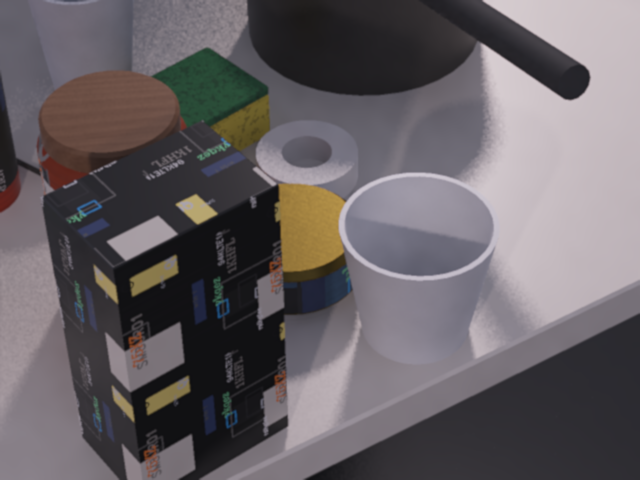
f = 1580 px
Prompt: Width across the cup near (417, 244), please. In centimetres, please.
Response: 8.0 centimeters

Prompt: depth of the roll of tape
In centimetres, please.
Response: 101.2 centimeters

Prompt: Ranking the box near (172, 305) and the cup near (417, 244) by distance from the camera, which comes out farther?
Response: the cup

